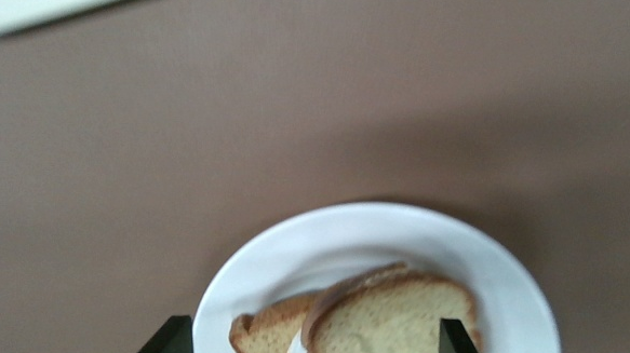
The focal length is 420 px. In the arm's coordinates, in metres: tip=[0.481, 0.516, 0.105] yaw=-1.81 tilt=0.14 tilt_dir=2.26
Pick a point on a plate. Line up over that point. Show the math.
Plate: pixel (379, 240)
Going straight down, the gripper lands at: (339, 244)
Error right in the picture ≈ 0.024 m
Error up in the picture ≈ 0.004 m
Picture right, in the arm's axes = (cos(yaw), sin(yaw)) = (cos(-1.81), sin(-1.81)) = (-0.237, -0.972)
Picture up, in the arm's axes = (-sin(yaw), cos(yaw)) = (0.972, -0.237)
Move = error right * picture right + error up * picture up = 0.024 * (-0.237, -0.972) + 0.004 * (0.972, -0.237) = (-0.002, -0.024) m
Target = tip + move = (0.481, 0.516) + (-0.002, -0.024) = (0.479, 0.492) m
Distance to move = sqrt((-0.002)^2 + (-0.024)^2) = 0.024 m
Already lined up (within 0.02 m)? 0.024 >= 0.02, so no
